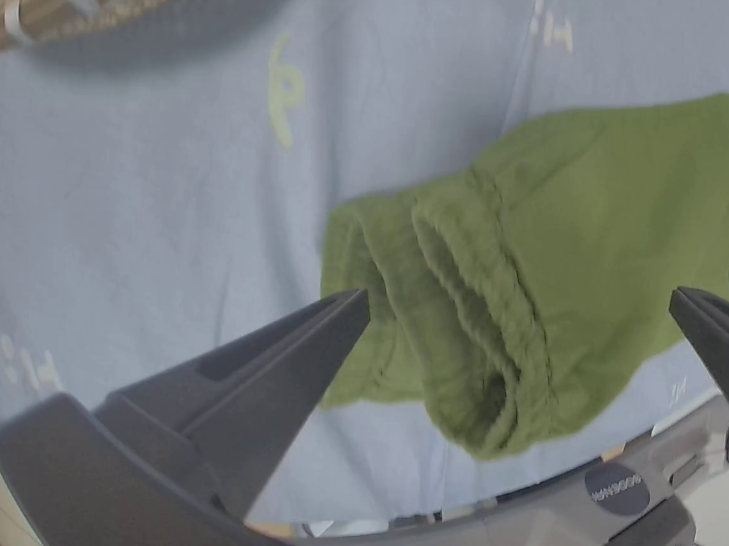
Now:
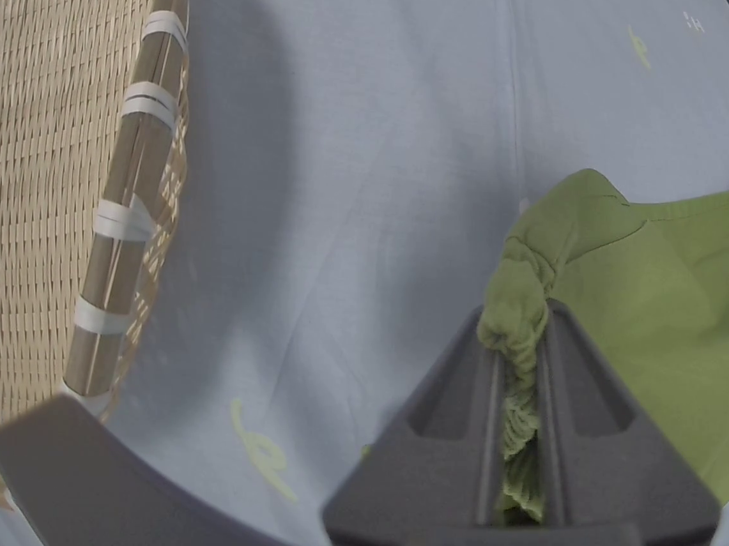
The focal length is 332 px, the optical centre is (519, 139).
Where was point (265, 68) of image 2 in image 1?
out of view
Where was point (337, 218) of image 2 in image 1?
out of view
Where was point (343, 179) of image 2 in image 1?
out of view
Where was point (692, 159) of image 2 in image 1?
[676, 58]
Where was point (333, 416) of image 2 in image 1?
[351, 84]
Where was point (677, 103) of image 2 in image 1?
[676, 13]
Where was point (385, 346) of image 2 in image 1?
[412, 46]
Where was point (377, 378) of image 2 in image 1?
[398, 68]
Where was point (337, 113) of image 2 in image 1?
out of view
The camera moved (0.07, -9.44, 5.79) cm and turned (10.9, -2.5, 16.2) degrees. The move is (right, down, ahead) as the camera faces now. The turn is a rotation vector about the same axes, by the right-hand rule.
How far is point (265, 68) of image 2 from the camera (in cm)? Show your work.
Same point in image 1: out of view, so can't triangulate
Depth by eye ≈ 14.4 cm
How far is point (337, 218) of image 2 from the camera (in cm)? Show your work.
Same point in image 1: out of view, so can't triangulate
Depth by eye ≈ 14.0 cm
